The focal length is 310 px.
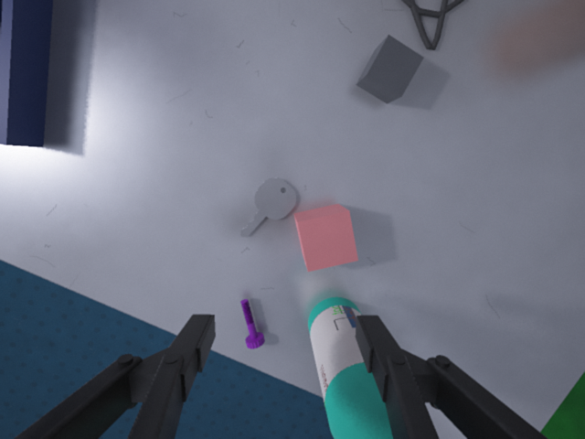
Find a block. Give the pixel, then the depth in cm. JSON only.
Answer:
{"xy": [326, 237], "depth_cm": 20.0}

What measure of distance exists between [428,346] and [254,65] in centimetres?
25.3

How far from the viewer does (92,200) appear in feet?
0.720

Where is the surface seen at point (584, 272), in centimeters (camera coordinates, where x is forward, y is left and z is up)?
(25.4, -23.7, -4.3)

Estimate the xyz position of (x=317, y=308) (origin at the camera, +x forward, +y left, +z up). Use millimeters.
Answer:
(238, -19, -68)

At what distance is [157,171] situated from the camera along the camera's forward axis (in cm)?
21.9

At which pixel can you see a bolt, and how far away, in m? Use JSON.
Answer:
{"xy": [253, 335], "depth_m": 0.235}

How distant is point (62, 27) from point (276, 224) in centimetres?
18.6

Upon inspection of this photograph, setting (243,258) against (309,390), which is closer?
(243,258)

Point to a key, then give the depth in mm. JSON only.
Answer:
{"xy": [271, 203], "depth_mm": 225}

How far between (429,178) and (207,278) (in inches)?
7.11

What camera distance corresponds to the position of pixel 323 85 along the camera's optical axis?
0.215 metres

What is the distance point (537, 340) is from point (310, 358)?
0.192 m

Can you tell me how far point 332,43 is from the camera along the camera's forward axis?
0.211 metres

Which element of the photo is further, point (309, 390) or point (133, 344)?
point (133, 344)

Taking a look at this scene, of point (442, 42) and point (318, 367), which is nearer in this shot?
point (318, 367)

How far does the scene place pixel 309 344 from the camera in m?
0.251

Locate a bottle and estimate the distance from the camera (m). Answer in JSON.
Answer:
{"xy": [345, 373], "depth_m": 0.161}

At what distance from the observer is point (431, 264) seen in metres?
0.245

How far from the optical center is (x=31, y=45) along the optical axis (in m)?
0.186

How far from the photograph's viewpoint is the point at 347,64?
214 millimetres

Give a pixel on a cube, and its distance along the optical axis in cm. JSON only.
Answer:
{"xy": [389, 69], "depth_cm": 19.1}
